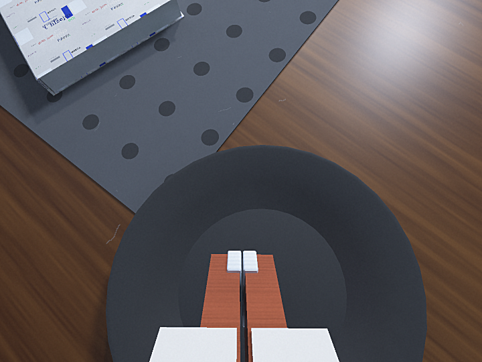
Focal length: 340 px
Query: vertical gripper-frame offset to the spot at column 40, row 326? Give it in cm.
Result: down 8.9 cm
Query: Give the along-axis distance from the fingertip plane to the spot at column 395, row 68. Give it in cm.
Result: 17.0 cm
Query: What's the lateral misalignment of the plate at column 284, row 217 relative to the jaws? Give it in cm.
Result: right 3.2 cm
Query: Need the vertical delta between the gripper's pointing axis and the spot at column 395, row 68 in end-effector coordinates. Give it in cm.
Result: up 9.0 cm
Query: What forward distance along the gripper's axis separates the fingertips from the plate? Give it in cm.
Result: 10.2 cm
